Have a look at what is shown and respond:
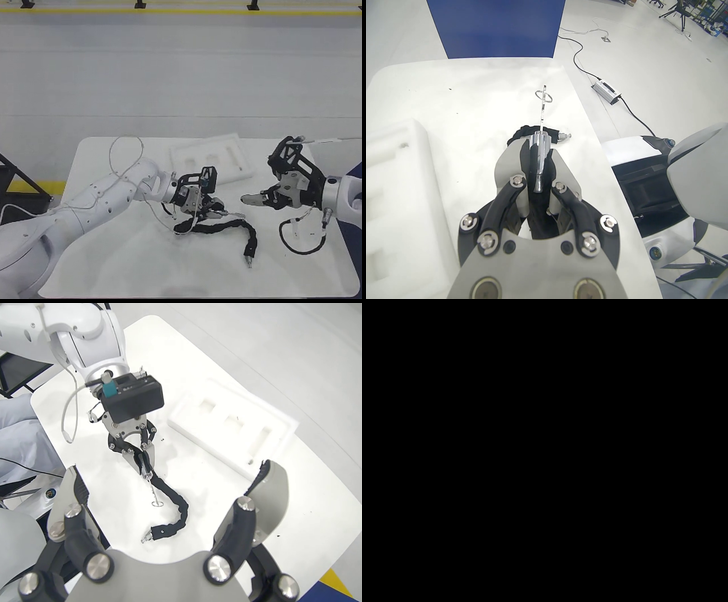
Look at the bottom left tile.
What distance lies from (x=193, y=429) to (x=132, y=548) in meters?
0.362

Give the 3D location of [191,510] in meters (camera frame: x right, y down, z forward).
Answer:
(0.027, 0.153, 0.432)

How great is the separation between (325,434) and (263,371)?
63.4cm

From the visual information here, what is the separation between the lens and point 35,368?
790 mm

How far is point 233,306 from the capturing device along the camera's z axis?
4.756 feet

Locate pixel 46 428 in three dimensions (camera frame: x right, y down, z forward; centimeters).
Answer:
(-45.1, -8.2, 49.0)

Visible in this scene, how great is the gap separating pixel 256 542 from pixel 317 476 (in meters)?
0.508

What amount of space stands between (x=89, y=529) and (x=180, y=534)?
38.8cm

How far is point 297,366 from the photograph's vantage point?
4.209 feet

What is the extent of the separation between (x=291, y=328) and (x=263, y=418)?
5.031 feet

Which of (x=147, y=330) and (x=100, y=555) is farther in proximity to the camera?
(x=147, y=330)

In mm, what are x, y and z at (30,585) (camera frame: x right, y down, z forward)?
(-62, 55, 54)

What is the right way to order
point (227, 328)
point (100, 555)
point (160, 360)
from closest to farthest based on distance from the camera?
point (100, 555), point (160, 360), point (227, 328)

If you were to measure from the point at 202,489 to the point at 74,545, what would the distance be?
1.322ft

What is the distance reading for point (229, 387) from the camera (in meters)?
0.496

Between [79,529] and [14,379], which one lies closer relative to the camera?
[79,529]

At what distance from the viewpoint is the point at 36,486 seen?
67.9 centimetres

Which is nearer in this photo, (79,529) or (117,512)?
(79,529)

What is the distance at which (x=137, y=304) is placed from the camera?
1422 millimetres

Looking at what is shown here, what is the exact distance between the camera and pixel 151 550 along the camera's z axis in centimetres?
40.2

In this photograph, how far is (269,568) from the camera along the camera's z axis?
75mm

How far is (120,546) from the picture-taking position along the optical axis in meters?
0.403

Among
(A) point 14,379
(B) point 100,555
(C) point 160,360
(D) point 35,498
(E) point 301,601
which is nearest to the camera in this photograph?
(B) point 100,555
